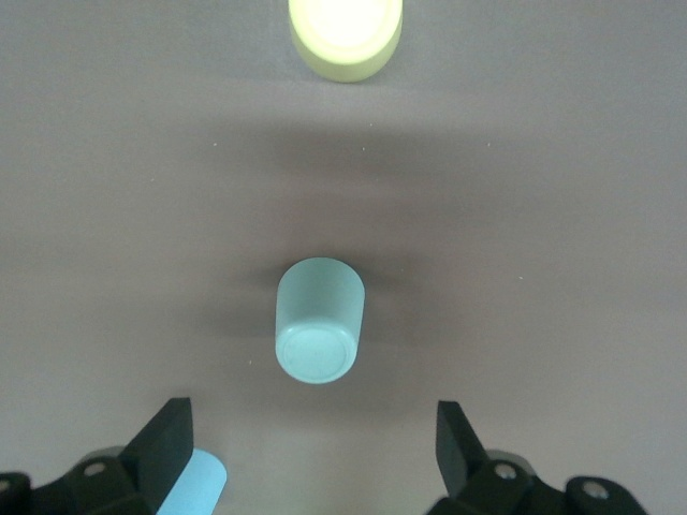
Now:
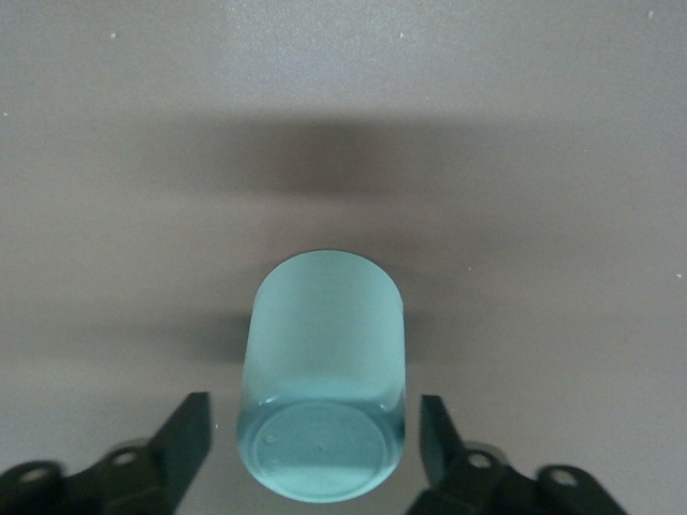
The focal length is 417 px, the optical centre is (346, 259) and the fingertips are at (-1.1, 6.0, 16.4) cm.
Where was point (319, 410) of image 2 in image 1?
[318, 334]
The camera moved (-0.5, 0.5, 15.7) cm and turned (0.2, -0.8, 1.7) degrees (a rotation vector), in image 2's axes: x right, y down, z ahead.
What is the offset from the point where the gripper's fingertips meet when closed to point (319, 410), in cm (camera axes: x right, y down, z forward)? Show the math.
Match in image 1: (318, 334)
Lens distortion: small
Corrected for the turn = (318, 334) rotated by (-0.2, 0.8, -1.7) degrees = (326, 336)
Shift in y = 336 - 410 = -74 px
Pixels from centre = 336 - 259 = 77 px
Depth = (focal length · move down - pixels from centre · move ahead) / shift = (417 · 0.5 - 77 · 15.7) / (-74) = (208.5 - 1208.9) / (-74) = -1000.4 / (-74) = 13.5 cm
Right of the camera = (x - centre x) · depth / focal length = (319 - 346) · 13.5 / 417 = -0.9 cm
Down from the camera = (y - centre y) · depth / focal length = (410 - 259) · 13.5 / 417 = 4.9 cm
From the fingertips = (right, down, depth) - fingertips = (-0.9, 4.9, 13.5) - (-1.1, 6.0, 16.4) = (0.2, -1.1, -2.9) cm
Is that point where the fingertips would close? maybe
